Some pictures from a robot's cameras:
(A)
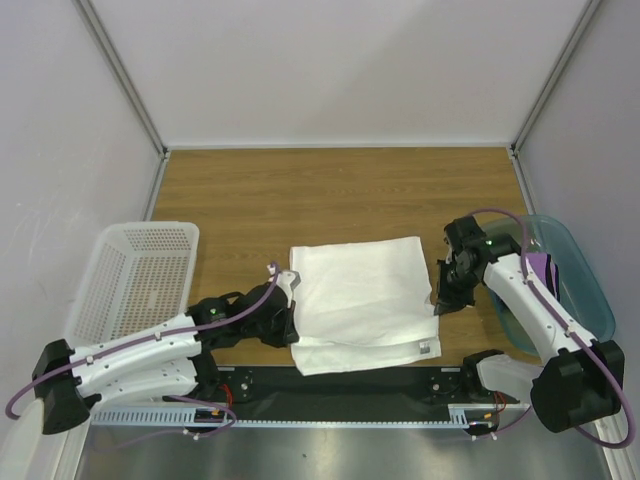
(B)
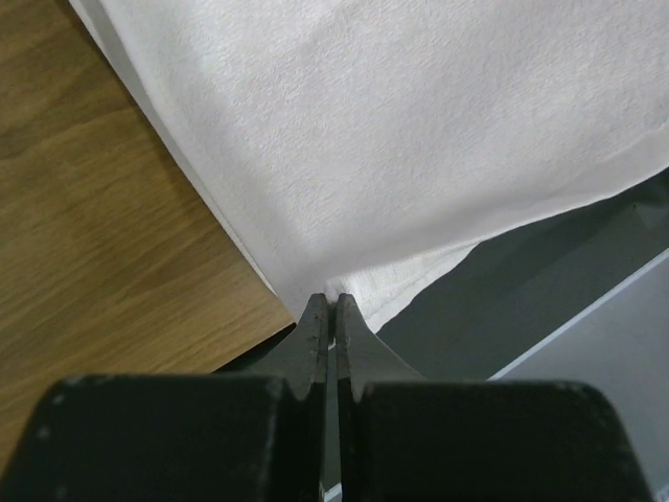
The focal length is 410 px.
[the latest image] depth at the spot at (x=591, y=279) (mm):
306
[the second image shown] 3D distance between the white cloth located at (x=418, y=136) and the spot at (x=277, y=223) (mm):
80
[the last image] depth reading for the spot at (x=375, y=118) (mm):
190
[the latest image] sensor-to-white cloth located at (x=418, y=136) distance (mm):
196
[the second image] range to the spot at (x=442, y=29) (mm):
187
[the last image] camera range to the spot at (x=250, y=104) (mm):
176
